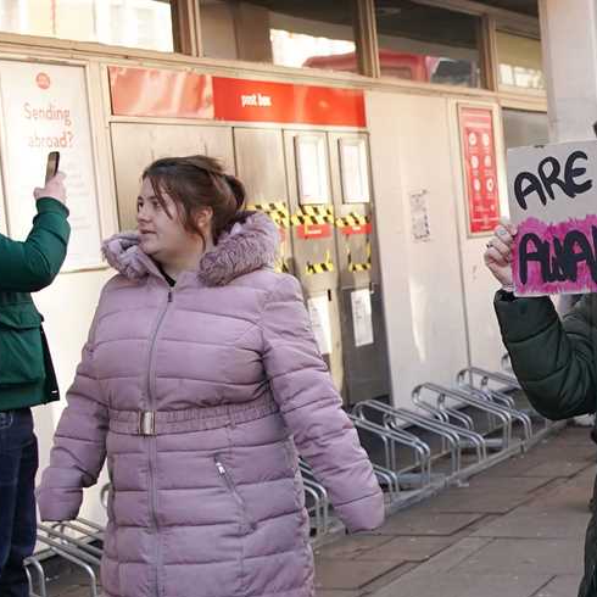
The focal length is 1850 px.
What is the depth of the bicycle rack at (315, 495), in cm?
925.0
